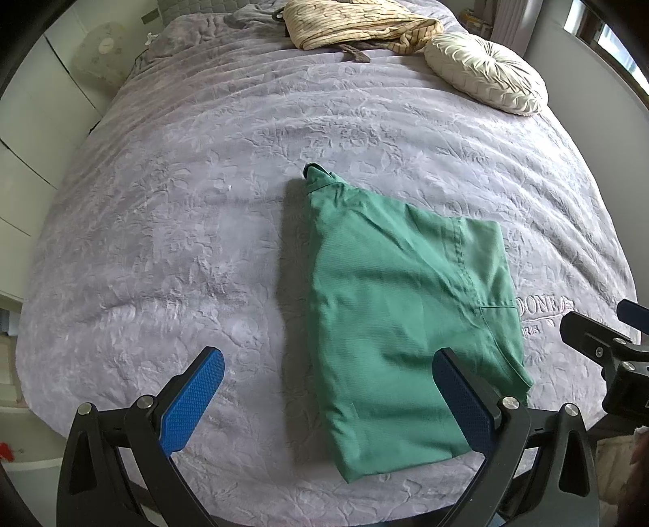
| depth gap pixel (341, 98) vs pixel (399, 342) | 19.2cm |
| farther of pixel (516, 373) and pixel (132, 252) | pixel (132, 252) |
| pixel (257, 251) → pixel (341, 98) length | 37.9cm |
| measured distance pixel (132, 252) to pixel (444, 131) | 64.0cm |
